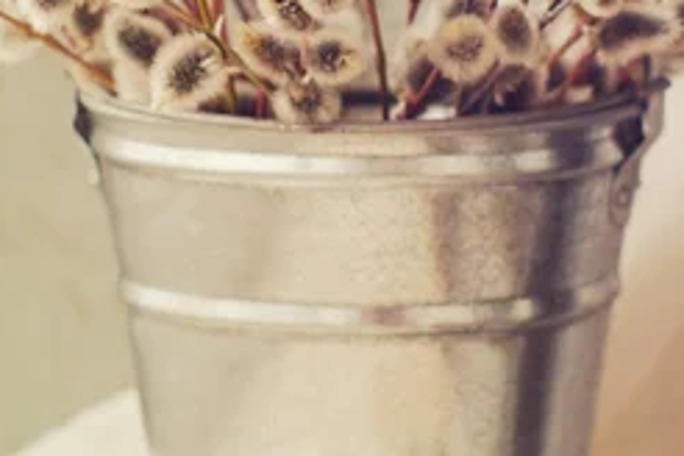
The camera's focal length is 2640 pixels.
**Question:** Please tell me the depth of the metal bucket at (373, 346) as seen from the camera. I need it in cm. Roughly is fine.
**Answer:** In this image, the depth of the metal bucket at (373, 346) is roughly 73 centimeters.

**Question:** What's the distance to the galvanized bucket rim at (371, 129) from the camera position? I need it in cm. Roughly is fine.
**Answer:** From where the picture was taken, the galvanized bucket rim at (371, 129) is about 71 centimeters away.

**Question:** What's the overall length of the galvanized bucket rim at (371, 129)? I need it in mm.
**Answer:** Tip to tip, the galvanized bucket rim at (371, 129) measures about 162 millimeters.

